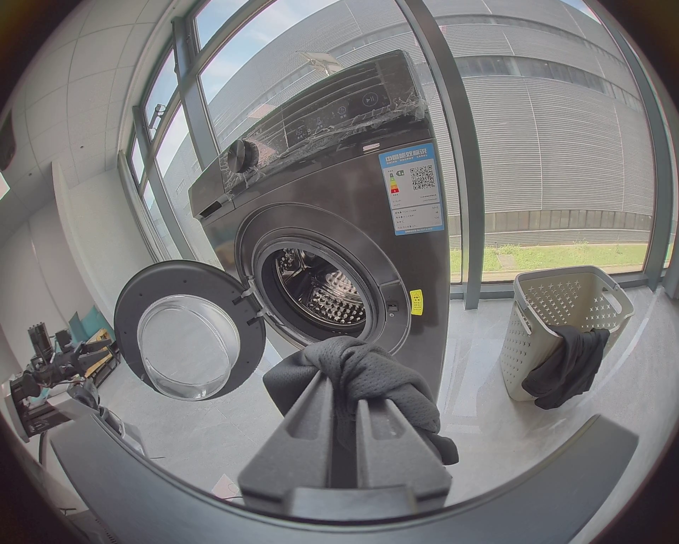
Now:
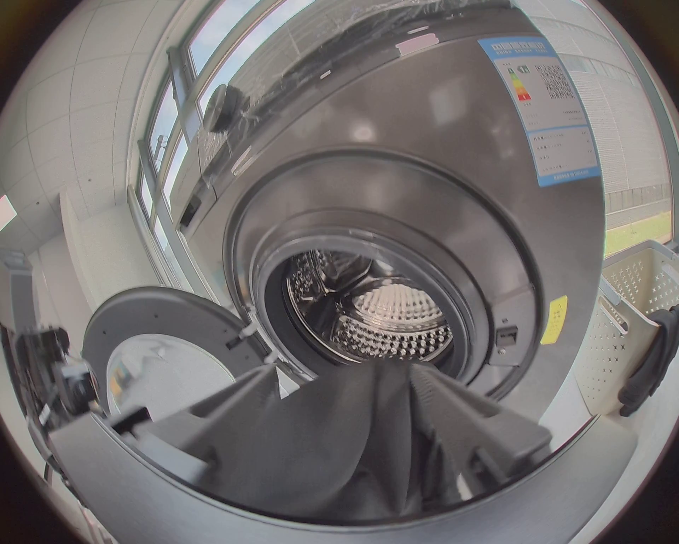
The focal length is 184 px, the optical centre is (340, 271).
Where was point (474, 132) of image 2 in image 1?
[367, 208]
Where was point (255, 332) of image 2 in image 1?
[252, 293]
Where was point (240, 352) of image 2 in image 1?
[241, 307]
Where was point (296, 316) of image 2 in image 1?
[280, 284]
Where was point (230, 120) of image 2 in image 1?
[247, 169]
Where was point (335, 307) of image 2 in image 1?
[310, 280]
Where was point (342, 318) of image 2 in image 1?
[316, 288]
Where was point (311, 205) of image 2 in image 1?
[292, 226]
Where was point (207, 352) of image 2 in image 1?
[218, 306]
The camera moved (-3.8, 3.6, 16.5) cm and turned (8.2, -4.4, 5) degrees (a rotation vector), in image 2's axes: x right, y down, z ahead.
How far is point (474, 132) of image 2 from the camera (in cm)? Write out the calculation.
Match in image 1: (367, 208)
Lens distortion: too large to triangulate
Depth ~ 8.6 cm
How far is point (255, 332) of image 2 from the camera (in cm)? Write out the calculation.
Match in image 1: (252, 293)
Lens distortion: too large to triangulate
Depth ~ 34.2 cm
